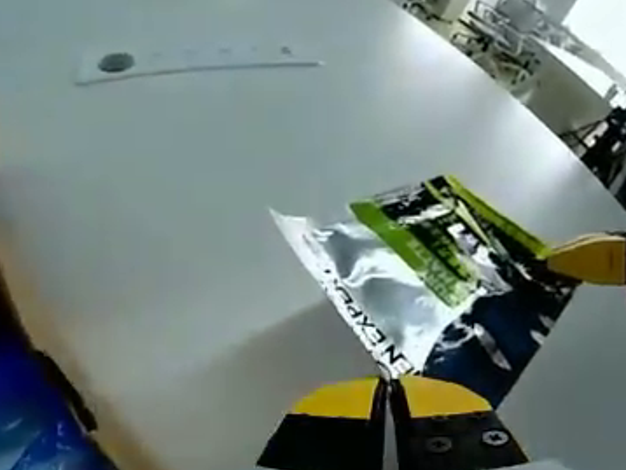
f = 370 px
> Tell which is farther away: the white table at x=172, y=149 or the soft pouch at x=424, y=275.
the white table
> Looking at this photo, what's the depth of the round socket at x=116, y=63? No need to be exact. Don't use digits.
twelve inches
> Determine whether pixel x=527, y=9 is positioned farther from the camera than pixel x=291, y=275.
yes
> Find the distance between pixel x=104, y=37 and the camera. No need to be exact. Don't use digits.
thirteen inches
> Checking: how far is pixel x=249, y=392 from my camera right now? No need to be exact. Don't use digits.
seven inches
